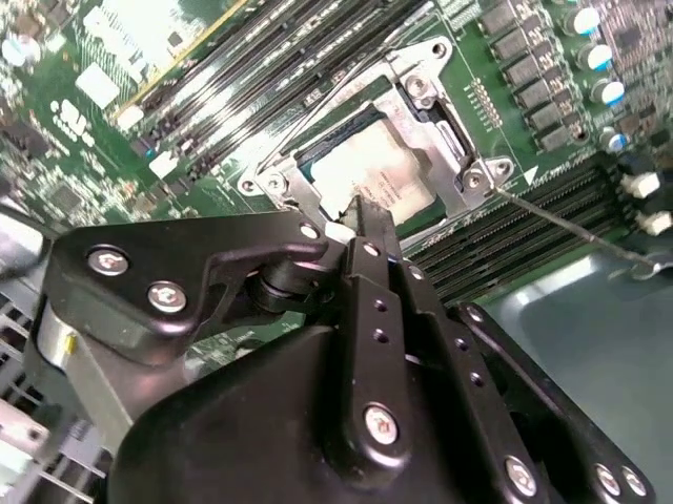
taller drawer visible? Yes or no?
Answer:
No.
Let me know the depth of the cpu. I need it in cm. Roughly is fine. Write "unknown" for anything that's not in the picture.
Answer:
Approximately 17 centimetres.
How far off is the socket at pixel (420, 91) from whoever took this picture (cm)? Roughly is fine. Write "unknown" for anything that's not in the picture.
Answer:
Approximately 16 centimetres.
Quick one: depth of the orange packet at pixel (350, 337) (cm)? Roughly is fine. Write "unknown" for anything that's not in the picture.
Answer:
unknown
